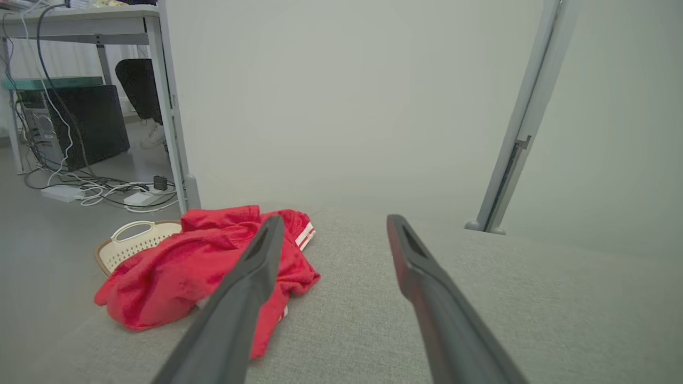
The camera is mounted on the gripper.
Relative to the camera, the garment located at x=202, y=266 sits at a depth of 231 mm.
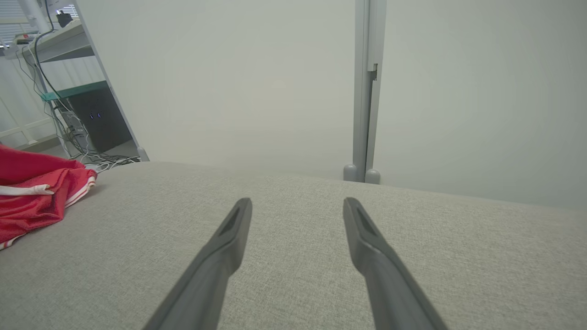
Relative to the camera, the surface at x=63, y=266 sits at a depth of 244 mm.
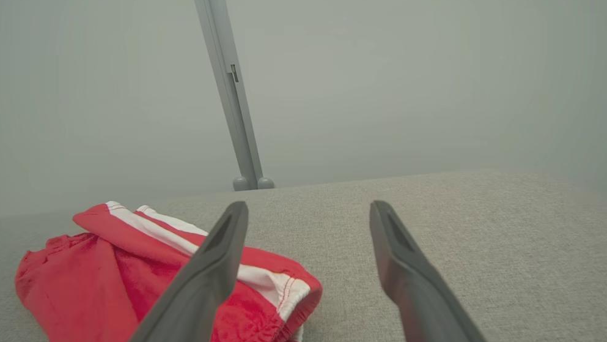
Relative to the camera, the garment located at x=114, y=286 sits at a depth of 218 mm.
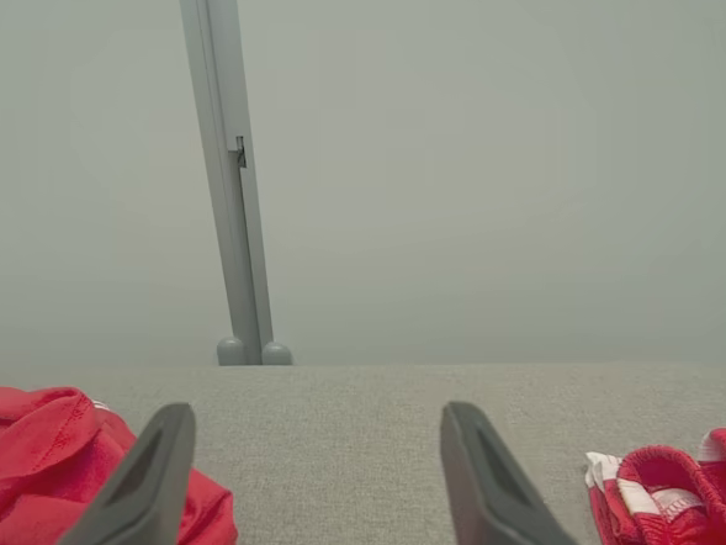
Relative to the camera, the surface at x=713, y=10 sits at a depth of 654 mm.
